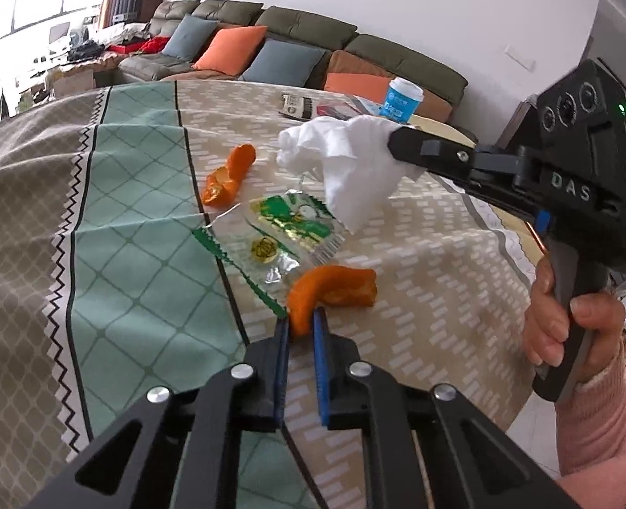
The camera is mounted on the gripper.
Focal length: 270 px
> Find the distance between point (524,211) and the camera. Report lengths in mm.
126
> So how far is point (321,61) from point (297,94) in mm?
1221
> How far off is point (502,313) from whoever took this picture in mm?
183
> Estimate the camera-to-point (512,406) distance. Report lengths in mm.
129
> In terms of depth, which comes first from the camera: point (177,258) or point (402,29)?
point (177,258)
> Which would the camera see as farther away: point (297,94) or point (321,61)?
point (321,61)
